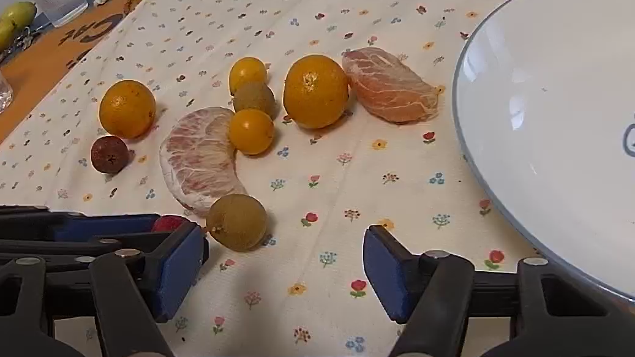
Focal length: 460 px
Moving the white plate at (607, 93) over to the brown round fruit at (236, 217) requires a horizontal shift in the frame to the left.
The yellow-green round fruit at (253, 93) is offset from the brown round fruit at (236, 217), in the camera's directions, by 0.3 cm to the right, 6.0 cm up and 7.1 cm forward.
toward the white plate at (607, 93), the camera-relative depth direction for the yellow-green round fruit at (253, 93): closer
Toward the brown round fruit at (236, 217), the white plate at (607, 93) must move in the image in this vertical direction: down.
